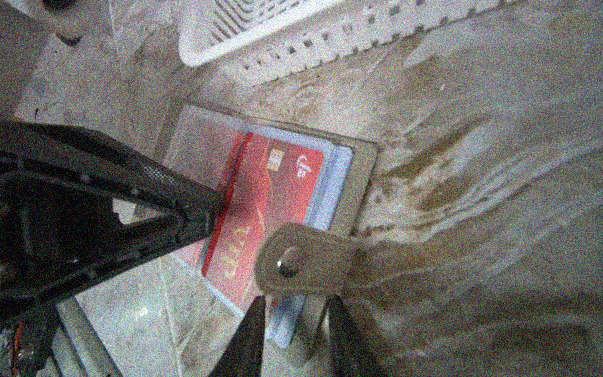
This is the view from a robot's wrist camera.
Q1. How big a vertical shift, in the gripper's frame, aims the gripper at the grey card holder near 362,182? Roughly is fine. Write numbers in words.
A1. up: four centimetres

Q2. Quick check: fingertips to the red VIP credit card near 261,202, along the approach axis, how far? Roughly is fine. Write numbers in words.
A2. four centimetres

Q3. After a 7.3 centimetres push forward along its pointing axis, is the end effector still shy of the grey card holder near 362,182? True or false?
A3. false

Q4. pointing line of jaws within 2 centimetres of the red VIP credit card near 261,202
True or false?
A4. false

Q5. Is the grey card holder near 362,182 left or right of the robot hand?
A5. right

